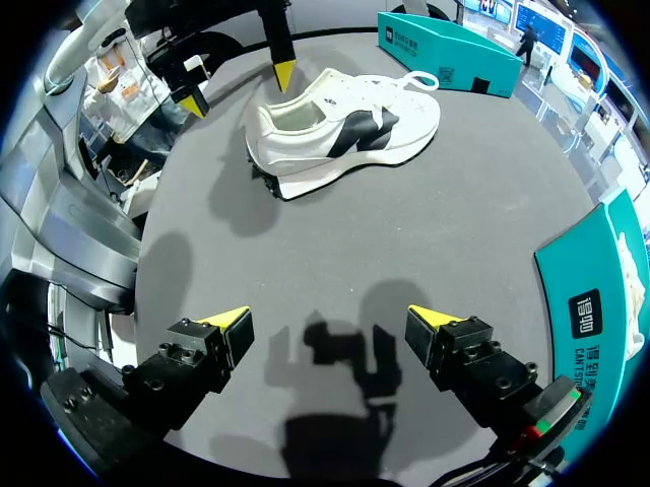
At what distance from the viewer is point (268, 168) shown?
236 millimetres

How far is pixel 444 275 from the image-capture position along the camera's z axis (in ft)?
0.685

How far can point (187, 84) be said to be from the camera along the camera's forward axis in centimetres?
13.8

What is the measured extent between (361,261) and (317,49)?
74.5cm

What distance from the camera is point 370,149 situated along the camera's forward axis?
251mm

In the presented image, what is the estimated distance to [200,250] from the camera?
0.261 metres

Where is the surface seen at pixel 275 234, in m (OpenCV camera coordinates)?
(-0.062, 0.001, 0.256)

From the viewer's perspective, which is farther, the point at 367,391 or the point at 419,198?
the point at 419,198

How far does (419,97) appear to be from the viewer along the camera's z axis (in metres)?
0.249

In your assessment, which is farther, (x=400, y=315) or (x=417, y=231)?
(x=417, y=231)

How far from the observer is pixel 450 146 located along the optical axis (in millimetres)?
284

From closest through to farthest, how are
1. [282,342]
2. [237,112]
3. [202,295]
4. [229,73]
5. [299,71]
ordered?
[282,342], [202,295], [237,112], [299,71], [229,73]

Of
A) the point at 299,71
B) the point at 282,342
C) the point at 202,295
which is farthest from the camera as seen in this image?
the point at 299,71

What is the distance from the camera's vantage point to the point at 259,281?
0.233 metres

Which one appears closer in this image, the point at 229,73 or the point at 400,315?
the point at 400,315

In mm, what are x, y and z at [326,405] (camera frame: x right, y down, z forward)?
(-1, 174, 168)

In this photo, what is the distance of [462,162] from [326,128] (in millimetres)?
217

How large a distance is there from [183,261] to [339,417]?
0.281 meters

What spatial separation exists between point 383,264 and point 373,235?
0.035m

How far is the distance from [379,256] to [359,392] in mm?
148

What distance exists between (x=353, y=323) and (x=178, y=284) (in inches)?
9.42

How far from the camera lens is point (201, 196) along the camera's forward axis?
0.302 meters

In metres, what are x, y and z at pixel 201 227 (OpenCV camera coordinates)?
(-0.183, -0.010, 0.276)
